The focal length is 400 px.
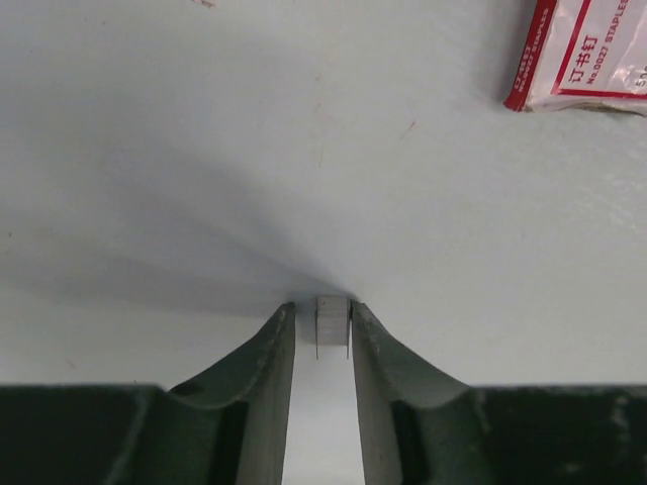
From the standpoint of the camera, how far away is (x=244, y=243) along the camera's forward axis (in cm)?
13.5

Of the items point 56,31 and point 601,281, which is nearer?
point 56,31

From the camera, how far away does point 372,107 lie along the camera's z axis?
11.2 cm

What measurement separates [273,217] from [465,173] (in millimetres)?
63

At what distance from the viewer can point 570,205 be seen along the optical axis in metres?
0.128

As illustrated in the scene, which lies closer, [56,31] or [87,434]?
[87,434]

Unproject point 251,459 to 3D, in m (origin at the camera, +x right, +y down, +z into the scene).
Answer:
(-0.014, 0.038, 0.070)

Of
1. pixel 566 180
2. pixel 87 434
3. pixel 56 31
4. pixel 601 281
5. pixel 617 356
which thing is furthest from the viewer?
pixel 617 356

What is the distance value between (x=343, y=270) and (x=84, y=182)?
0.089 meters

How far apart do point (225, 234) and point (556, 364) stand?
0.488ft

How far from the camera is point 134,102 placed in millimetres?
110

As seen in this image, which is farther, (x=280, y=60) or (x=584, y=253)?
(x=584, y=253)

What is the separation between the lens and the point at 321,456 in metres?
0.206

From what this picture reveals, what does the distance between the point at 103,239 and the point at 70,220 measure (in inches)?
0.46

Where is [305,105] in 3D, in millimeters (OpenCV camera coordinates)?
(-6, -39, 111)

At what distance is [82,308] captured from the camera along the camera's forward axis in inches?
5.93

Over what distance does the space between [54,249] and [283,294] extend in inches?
3.21

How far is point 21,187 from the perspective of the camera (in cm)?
12.4

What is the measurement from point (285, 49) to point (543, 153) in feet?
0.268

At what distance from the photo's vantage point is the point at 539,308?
0.499 feet

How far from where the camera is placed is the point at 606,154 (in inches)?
4.69

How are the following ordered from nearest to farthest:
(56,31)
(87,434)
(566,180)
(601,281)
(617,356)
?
(87,434)
(56,31)
(566,180)
(601,281)
(617,356)

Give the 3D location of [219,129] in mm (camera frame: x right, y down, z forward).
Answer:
(-31, -34, 115)
